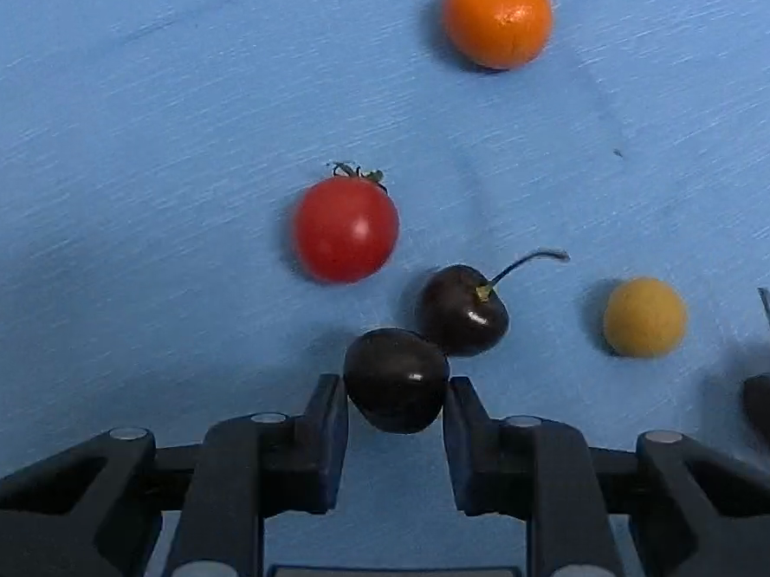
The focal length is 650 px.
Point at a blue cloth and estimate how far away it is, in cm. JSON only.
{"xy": [157, 74], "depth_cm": 20.6}
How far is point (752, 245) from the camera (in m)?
0.20
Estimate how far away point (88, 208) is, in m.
0.19
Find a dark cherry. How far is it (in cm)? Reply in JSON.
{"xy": [396, 381], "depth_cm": 14.3}
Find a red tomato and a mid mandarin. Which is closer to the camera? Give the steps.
Red tomato: at (345, 229), depth ~ 17.6 cm
Mid mandarin: at (497, 14), depth ~ 20.0 cm
Comparison: 17.6 < 20.0
Closer: red tomato
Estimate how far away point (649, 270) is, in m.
0.20
